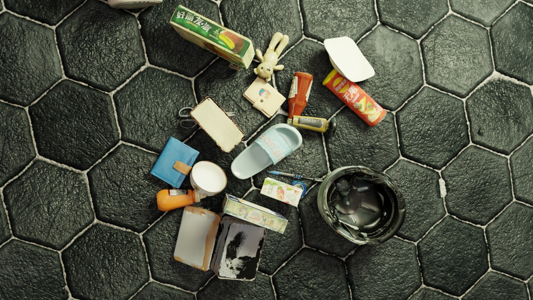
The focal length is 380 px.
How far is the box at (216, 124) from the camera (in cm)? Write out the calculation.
Edge pixels: (198, 103), (237, 144)
True span across the line of sight ≈ 17.0 cm
Apparent span = sqrt((237 - 198)^2 + (144 - 103)^2) = 57 px
Depth = focal length * true span / apparent span = 380 * 17.0 / 57 = 113.3 cm
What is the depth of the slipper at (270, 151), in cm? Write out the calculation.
Edge pixels: (232, 173), (296, 129)
True span across the line of sight ≈ 24.0 cm
Apparent span = sqrt((296 - 232)^2 + (173 - 129)^2) = 78 px
Depth = focal length * true span / apparent span = 380 * 24.0 / 78 = 116.9 cm
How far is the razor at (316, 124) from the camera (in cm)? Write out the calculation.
Edge pixels: (291, 124), (336, 127)
True span across the line of sight ≈ 14.3 cm
Apparent span = sqrt((336 - 291)^2 + (127 - 124)^2) = 45 px
Depth = focal length * true span / apparent span = 380 * 14.3 / 45 = 120.8 cm
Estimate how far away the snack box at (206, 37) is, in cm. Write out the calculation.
Edge pixels: (170, 18), (253, 59)
True span across the line of sight ≈ 26.9 cm
Apparent span = sqrt((253 - 170)^2 + (59 - 18)^2) = 93 px
Depth = focal length * true span / apparent span = 380 * 26.9 / 93 = 109.9 cm
